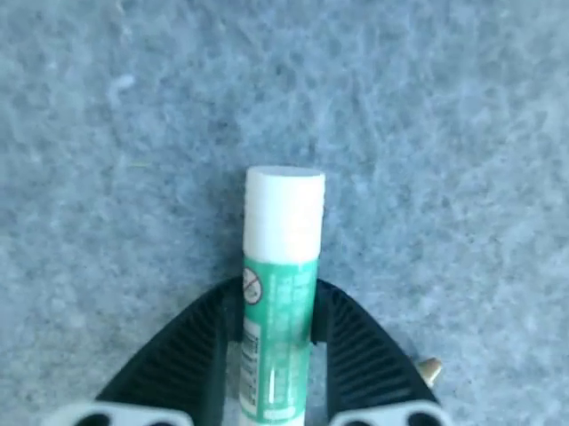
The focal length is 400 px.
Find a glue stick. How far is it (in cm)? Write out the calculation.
Location: (283, 231)
Edge pixels: (244, 295), (313, 298)
Size in pixels = √((313 − 244)² + (298 − 295)²) = 69 px
Real size ≈ 1.8 cm
Distance from the camera = focal length × real size / size in pixels = 400 × 1.8 / 69 = 10.4 cm
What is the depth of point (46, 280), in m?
0.119
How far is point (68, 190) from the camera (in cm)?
11.1
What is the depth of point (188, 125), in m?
0.106
